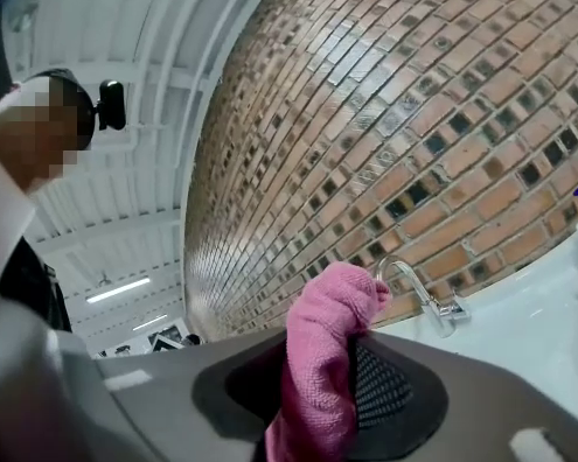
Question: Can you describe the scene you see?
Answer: A pink cloth is right in front of me, with the dark parts of a gripper around it. Behind it are a curved metal faucet, a pale surface and a brick wall. On the left, part of a person is visible beneath a high white ceiling with long lights.

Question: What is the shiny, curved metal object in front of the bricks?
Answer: A faucet

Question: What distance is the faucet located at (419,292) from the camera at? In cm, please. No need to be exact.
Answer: 32 cm

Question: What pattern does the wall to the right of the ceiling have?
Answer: It has rows of reddish-brown bricks interspersed with darker, nearly black ones and separated by pale mortar lines.

